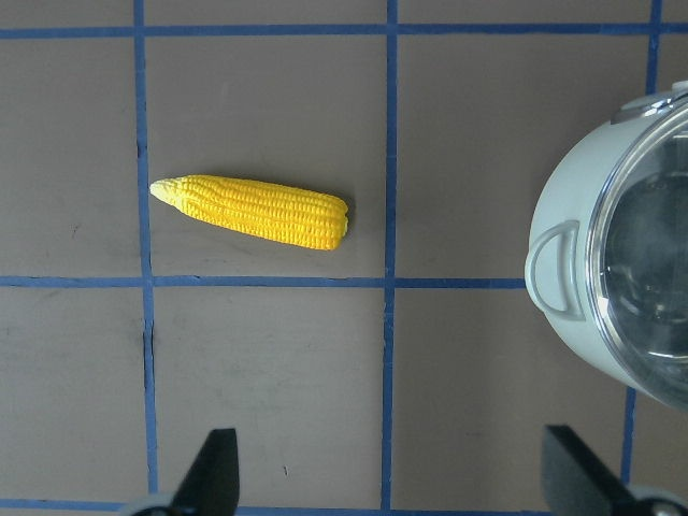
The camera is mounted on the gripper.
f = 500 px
To drag the lid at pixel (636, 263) away from the centre of the photo, which way should it be pulled, left or right?

Right.

If the wrist camera were aimed at the corn, which way should it pan to aim at the lid, left or right?

Right.

